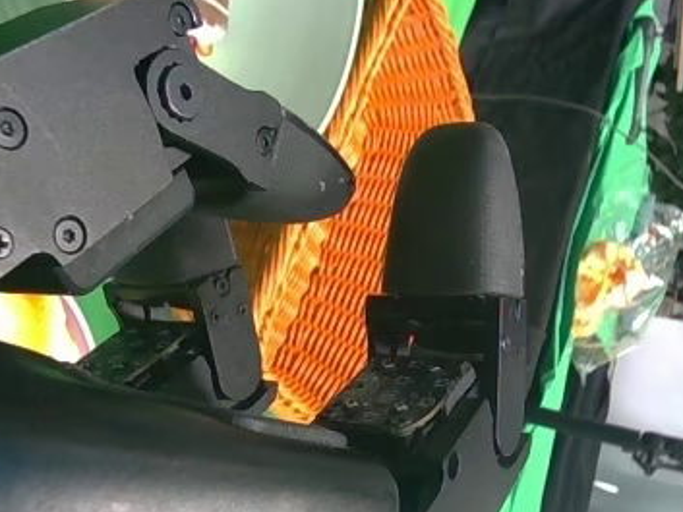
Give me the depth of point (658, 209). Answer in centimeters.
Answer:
Somewhere near 107.1 centimeters.
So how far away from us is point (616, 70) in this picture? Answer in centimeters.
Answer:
It's roughly 109.0 centimeters from the lens.
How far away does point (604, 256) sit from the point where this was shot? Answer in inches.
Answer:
I'd say 39.9 inches.
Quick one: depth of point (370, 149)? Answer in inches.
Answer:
Estimated at 22.9 inches.
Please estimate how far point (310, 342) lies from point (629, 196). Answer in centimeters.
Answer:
Best guess: 74.7 centimeters.
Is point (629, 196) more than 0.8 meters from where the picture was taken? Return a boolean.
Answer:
true
